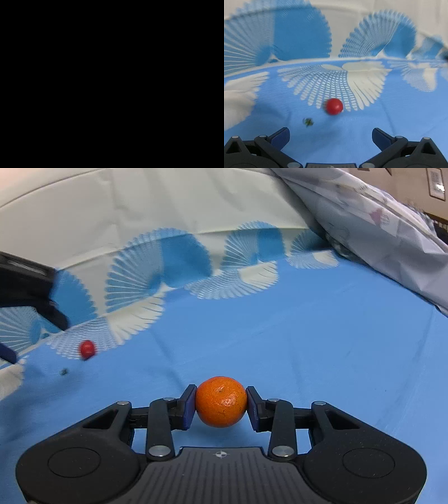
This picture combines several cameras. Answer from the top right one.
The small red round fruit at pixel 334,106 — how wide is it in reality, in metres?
0.032 m, roughly.
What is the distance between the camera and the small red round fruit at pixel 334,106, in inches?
That's 9.1 in.
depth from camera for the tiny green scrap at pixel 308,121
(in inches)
It's 8.9 in away.
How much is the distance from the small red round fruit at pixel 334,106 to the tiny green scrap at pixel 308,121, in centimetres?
Approximately 5.6 cm.
